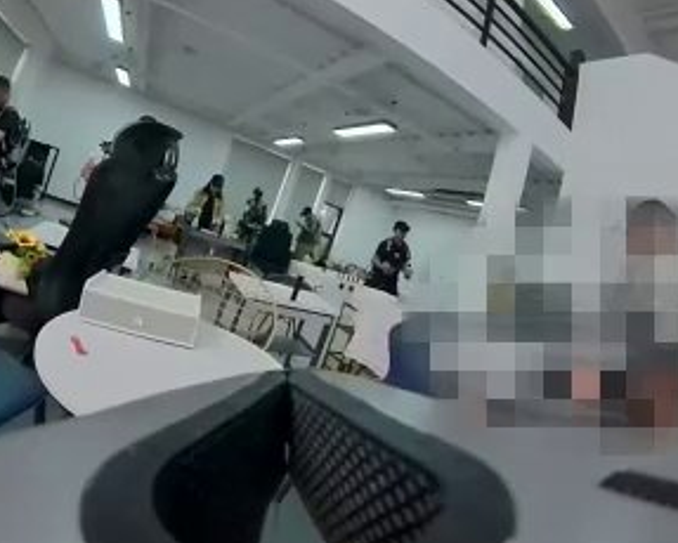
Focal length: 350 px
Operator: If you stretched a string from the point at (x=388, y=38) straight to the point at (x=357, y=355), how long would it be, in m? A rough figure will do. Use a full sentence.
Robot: The 3D distance between the point at (x=388, y=38) and the point at (x=357, y=355) comes to 2.1 m.
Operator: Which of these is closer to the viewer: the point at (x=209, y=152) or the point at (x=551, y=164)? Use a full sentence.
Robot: Depth-wise, of the point at (x=209, y=152) and the point at (x=551, y=164), the nearer is the point at (x=551, y=164).
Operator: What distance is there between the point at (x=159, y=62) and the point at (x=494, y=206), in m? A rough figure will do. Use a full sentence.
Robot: Measured in 3D, the distance from the point at (x=159, y=62) to the point at (x=494, y=206) is 4.8 m.
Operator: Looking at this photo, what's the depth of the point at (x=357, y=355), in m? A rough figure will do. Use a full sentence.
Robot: The point at (x=357, y=355) sits 2.3 m from the camera.
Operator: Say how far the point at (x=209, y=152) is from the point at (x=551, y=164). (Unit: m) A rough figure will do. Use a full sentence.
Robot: The segment joining the point at (x=209, y=152) and the point at (x=551, y=164) has a length of 5.0 m.
